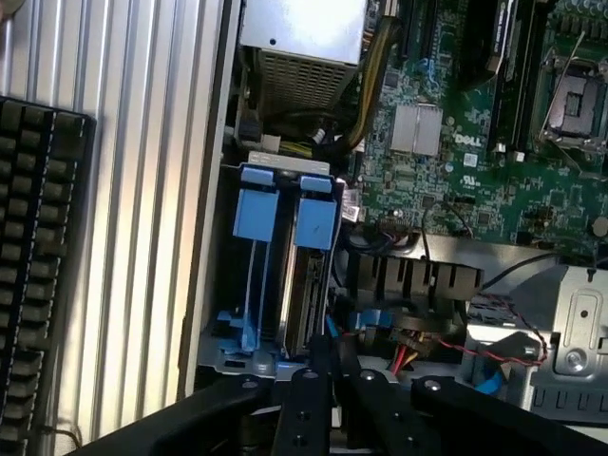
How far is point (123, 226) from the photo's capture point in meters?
0.36

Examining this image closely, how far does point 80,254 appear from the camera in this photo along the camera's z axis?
0.35 meters

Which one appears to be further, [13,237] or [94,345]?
[94,345]

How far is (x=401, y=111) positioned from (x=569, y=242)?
0.720 feet

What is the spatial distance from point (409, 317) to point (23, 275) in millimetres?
316

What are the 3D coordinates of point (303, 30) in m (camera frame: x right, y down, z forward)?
(0.000, -0.104, 0.191)

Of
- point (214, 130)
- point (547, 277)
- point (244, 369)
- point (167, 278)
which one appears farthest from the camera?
point (167, 278)

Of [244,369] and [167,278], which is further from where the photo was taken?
[167,278]

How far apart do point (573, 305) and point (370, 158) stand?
20.4cm

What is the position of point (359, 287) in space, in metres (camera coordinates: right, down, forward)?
(0.042, 0.041, 0.278)

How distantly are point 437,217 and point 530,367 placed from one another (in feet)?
0.55

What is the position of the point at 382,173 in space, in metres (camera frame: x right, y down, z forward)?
(0.074, -0.055, 0.351)

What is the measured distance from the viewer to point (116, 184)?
352 millimetres

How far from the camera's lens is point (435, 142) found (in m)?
0.34

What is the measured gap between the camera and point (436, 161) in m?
0.35

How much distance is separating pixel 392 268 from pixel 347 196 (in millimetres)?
64

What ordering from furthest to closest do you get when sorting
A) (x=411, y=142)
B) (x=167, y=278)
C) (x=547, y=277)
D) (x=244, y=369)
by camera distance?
(x=167, y=278), (x=411, y=142), (x=547, y=277), (x=244, y=369)

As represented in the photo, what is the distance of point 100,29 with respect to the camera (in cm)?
34.0

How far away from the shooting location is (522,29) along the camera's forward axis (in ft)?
1.12

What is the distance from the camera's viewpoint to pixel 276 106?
0.28 m

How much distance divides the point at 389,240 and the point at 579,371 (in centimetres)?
18.1

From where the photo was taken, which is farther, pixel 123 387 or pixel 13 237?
pixel 123 387

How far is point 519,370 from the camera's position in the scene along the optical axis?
227 mm
